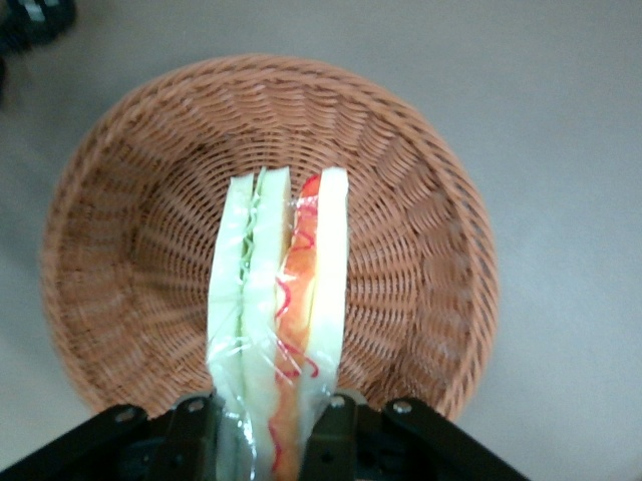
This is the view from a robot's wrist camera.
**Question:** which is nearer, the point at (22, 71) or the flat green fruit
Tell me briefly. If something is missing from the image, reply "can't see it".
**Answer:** can't see it

